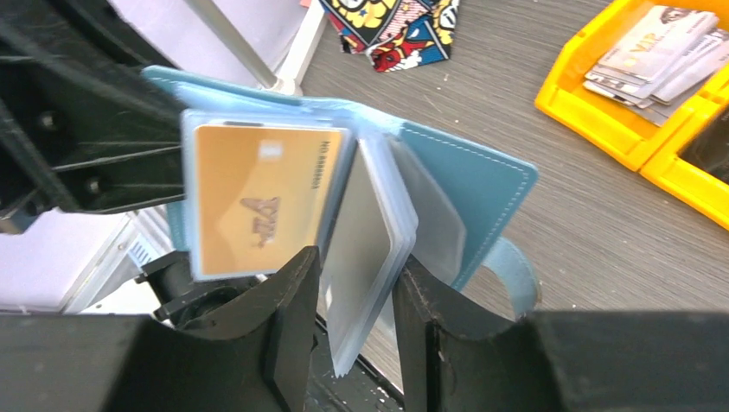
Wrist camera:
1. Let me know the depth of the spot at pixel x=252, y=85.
I'd say 24.9 inches.
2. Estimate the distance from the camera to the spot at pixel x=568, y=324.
Roughly 1.3 inches.
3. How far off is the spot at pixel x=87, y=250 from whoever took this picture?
It's 23.5 inches away.
